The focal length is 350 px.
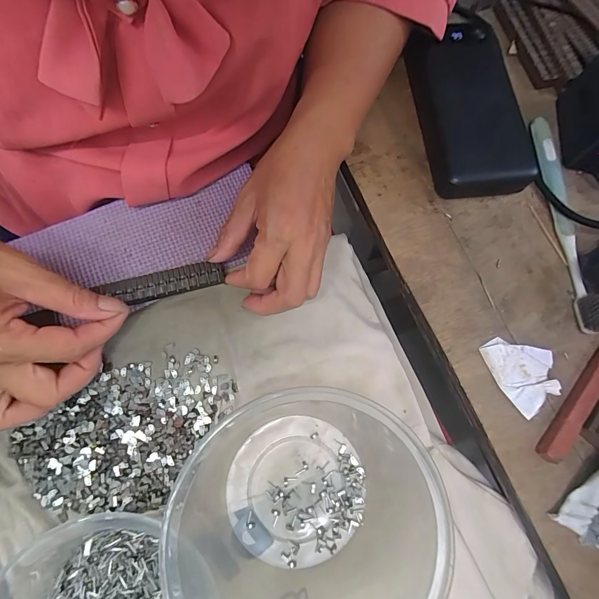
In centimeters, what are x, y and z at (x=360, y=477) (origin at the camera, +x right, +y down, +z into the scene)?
(4.4, 12.8, 25.4)

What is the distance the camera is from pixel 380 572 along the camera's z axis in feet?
0.747

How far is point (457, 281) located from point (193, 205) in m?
0.221

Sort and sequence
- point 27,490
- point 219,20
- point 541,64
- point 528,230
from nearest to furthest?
point 219,20
point 27,490
point 528,230
point 541,64

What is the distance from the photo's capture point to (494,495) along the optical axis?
250 millimetres

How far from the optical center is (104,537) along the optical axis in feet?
0.721

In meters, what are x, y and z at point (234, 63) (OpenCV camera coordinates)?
(-0.040, -0.145, 0.218)

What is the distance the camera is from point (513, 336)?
0.841 feet

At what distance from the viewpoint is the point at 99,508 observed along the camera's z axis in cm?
22.7

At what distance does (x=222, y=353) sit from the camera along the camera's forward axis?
0.865 feet

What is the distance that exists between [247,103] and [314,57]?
0.065 meters

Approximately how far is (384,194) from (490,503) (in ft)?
0.785

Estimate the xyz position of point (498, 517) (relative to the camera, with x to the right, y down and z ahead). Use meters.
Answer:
(0.139, 0.151, 0.245)

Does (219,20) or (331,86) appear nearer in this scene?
(219,20)

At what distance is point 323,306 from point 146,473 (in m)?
0.168

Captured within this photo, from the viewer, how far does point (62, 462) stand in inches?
8.93

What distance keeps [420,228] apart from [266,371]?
0.161 m

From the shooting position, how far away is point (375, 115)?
29.8cm

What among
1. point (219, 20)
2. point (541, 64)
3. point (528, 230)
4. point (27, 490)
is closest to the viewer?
point (219, 20)

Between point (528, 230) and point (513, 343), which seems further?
point (528, 230)

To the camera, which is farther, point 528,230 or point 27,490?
point 528,230

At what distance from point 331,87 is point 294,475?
0.275 m

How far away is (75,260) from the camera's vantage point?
0.279 m
